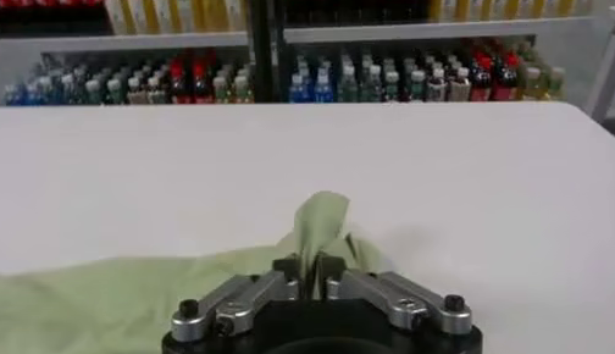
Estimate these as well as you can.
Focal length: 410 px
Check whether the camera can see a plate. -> no
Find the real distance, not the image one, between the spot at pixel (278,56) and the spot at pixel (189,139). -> roughly 759 millimetres
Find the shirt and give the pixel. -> (76,315)
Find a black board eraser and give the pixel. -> no black board eraser in view
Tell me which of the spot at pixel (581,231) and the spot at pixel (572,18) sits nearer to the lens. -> the spot at pixel (581,231)
